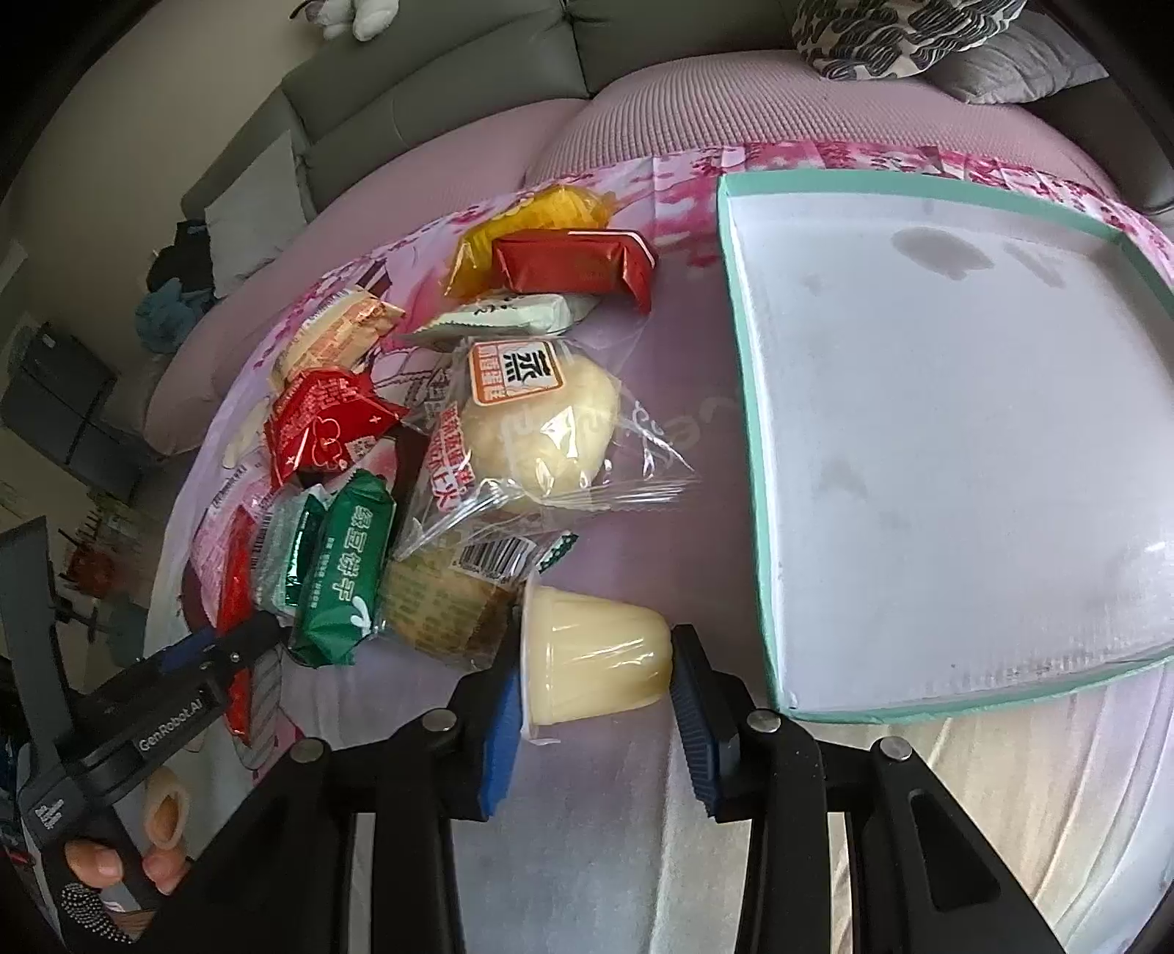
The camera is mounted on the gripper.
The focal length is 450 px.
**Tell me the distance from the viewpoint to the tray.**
124 mm

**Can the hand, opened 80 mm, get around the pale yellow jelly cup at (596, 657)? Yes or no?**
yes

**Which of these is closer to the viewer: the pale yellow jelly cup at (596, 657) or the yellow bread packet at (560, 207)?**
the pale yellow jelly cup

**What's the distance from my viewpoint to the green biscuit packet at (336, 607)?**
138 mm

